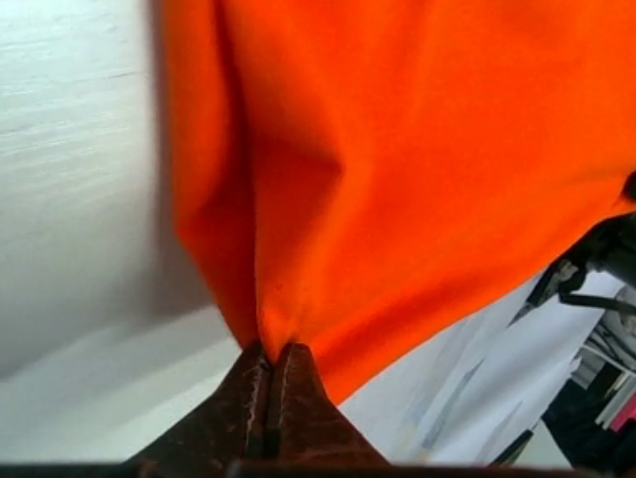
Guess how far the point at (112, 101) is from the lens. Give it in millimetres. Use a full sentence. Looking through the camera, the point at (112, 101) is about 114 mm away.
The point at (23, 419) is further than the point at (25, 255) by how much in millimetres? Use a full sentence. From the viewpoint, the point at (23, 419) is farther than the point at (25, 255) by approximately 23 mm.
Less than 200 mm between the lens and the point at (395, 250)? yes
